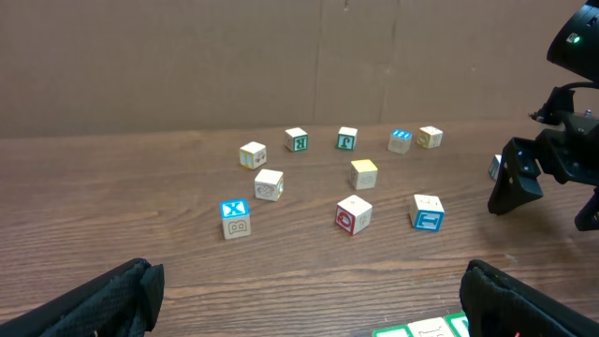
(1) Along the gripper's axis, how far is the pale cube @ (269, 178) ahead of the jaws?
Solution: About 11.0 inches
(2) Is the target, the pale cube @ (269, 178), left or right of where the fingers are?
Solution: Left
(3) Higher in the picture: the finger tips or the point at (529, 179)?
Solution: The point at (529, 179)
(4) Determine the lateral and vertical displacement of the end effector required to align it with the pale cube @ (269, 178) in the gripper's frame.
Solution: Left by 1.6 inches / down by 4.4 inches
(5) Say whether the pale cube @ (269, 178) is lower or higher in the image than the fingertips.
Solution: Higher
